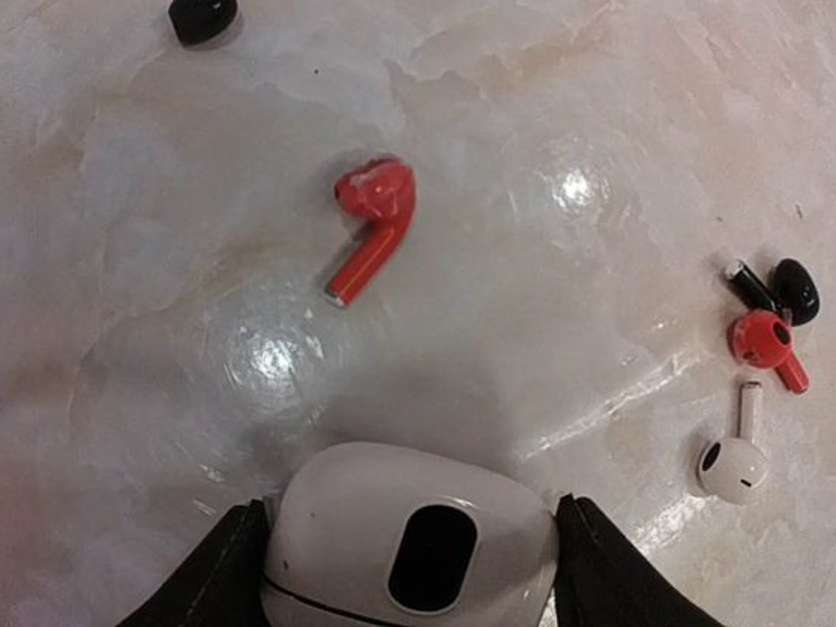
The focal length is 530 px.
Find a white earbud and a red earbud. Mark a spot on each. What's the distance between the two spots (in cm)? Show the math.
White earbud: at (733, 465), depth ≈ 10.0 cm
Red earbud: at (375, 192), depth ≈ 10.4 cm
Offset across the image ≈ 10.2 cm
Depth offset = 10.4 − 10.0 = 0.4 cm
Straight-line distance = √(offset across the image² + depth offset²) = √(10.2² + 0.4²) = 10.2 cm
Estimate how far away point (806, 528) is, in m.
0.108
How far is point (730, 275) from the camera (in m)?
0.119
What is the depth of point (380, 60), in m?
0.128
